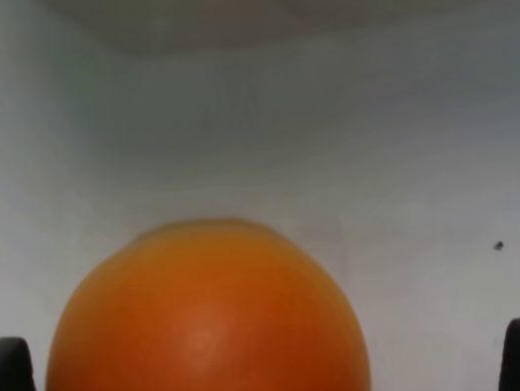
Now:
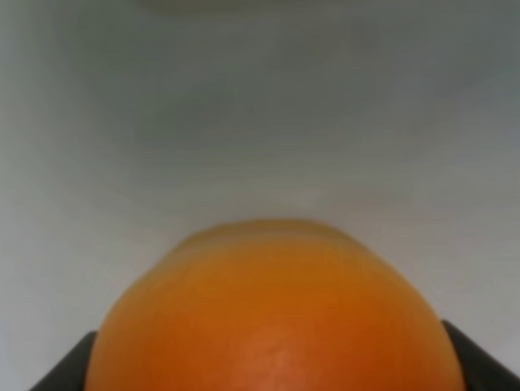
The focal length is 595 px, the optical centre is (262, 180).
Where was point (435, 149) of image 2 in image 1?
[356, 153]
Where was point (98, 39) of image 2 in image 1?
[89, 68]
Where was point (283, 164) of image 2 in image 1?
[237, 166]
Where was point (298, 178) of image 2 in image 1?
[249, 177]
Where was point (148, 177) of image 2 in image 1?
[128, 177]
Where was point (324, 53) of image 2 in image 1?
[267, 78]
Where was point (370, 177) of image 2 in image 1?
[307, 176]
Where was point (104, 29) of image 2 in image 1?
[93, 60]
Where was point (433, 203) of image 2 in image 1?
[356, 196]
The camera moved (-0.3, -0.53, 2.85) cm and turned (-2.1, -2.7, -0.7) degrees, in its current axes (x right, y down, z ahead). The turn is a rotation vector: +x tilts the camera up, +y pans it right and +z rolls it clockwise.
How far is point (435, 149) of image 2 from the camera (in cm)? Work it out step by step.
Same point in image 1: (356, 153)
Lens distortion: small
Without the rotation = (356, 153) rotated by (2.1, 2.7, 0.7) degrees = (386, 132)
Disparity in x = 386 - 435 = -49 px
Pixels from centre = 386 - 262 = 124 px
Depth = (focal length * move right - pixels from centre * move ahead) / disparity = (595 * (-0.3) - 124 * 2.85) / (-49) = (-178.5 - 353.4) / (-49) = -531.9 / (-49) = 10.9 cm
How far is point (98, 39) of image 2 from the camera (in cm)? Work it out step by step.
Same point in image 1: (89, 68)
Lens distortion: small
Without the rotation = (89, 68) rotated by (2.1, 2.7, 0.7) degrees = (119, 45)
Disparity in x = 119 - 98 = 21 px
Pixels from centre = 119 - 262 = -143 px
Depth = (focal length * move right - pixels from centre * move ahead) / disparity = (595 * (-0.3) - (-143) * 2.85) / 21 = (-178.5 - (-407.55)) / 21 = 229.05 / 21 = 10.9 cm
